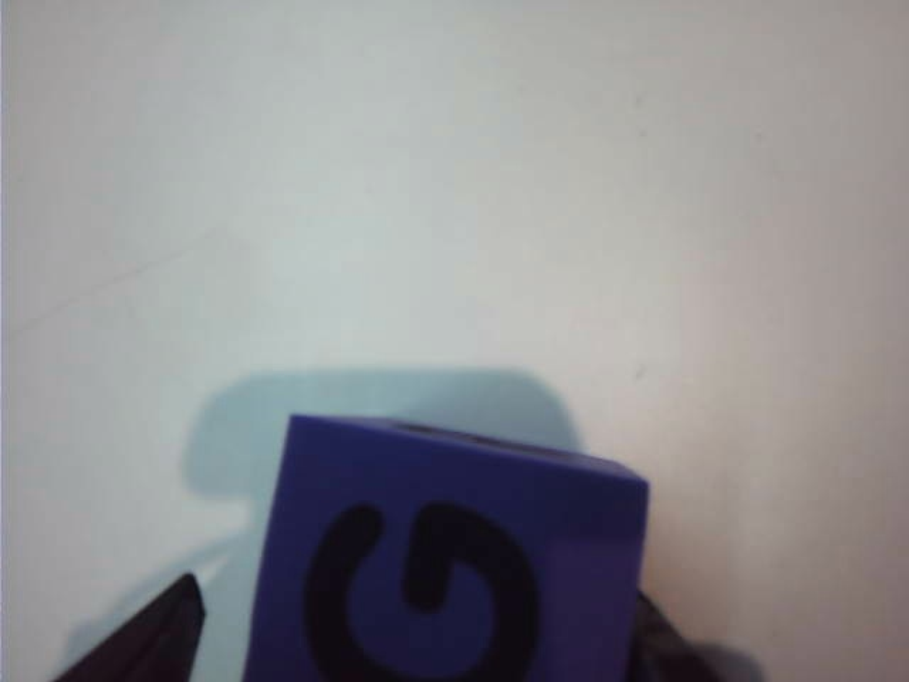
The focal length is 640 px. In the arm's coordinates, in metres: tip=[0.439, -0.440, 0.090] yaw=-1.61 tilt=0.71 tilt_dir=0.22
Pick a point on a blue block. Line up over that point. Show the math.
Blue block: pixel (431, 554)
Going straight down, the gripper lands at: (403, 601)
Gap right in the image ≈ 0.007 m
Gap up in the image ≈ 0.008 m
Image right, in the arm's axes = (cos(yaw), sin(yaw)) = (cos(-1.61), sin(-1.61)) = (-0.039, -0.999)
Image up, in the arm's axes = (-sin(yaw), cos(yaw)) = (0.999, -0.039)
Move = gap right * image right + gap up * image up = 0.007 * (-0.039, -0.999) + 0.008 * (0.999, -0.039) = (0.008, -0.007) m
Target = tip + move = (0.439, -0.440) + (0.008, -0.007) = (0.447, -0.447) m
Distance to move = sqrt(0.008^2 + (-0.007)^2) = 0.011 m
Lined up before the move (within 0.02 m)? 0.011 < 0.02, so yes
